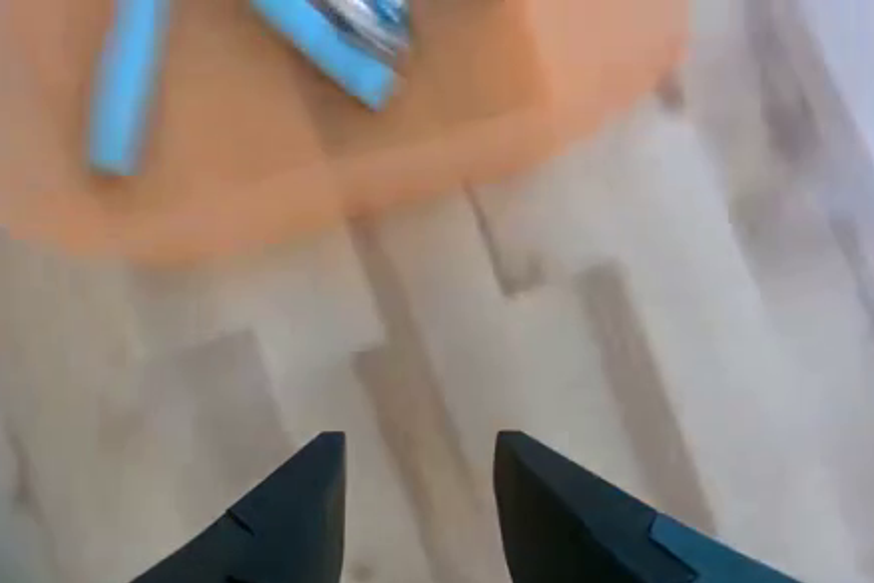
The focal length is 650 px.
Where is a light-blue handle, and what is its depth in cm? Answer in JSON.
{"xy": [130, 36], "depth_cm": 22.2}
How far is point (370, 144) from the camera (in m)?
0.232
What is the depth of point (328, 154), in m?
0.231
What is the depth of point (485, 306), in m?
0.231
